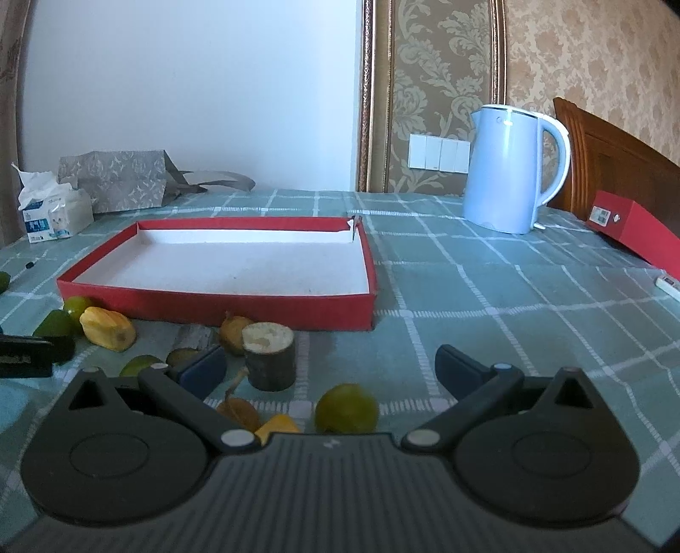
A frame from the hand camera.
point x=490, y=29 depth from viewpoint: 601 millimetres
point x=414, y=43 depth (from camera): 630 millimetres
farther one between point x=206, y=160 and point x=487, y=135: point x=206, y=160
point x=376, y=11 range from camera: 584 millimetres
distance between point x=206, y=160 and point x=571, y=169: 1077 millimetres
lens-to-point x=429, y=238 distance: 462 millimetres
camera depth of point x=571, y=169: 708 millimetres
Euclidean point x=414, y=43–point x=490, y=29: 253 millimetres
